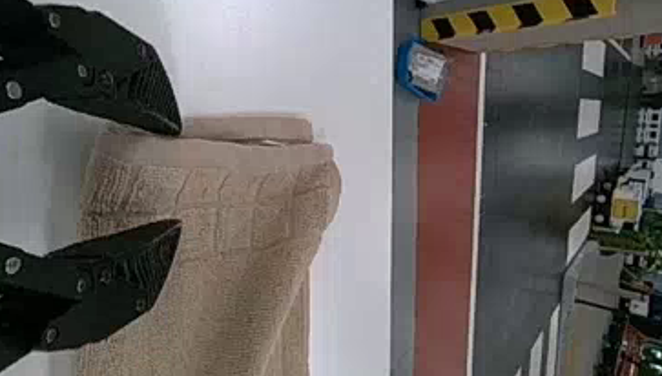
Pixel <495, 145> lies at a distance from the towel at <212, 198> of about 314.3 centimetres.
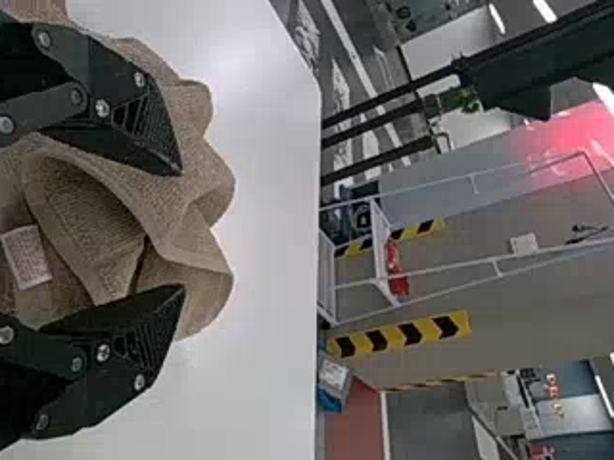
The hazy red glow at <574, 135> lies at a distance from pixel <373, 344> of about 167.3 centimetres.
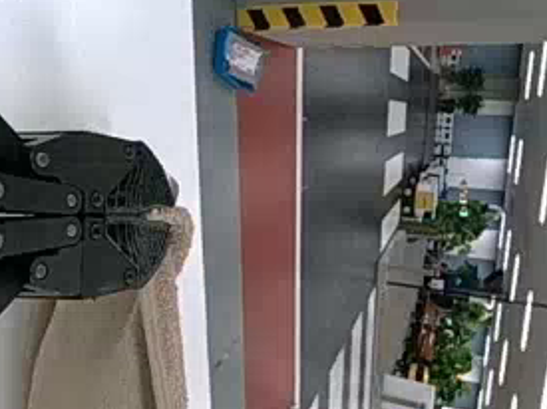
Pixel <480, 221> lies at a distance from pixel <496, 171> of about 607.7 centimetres.
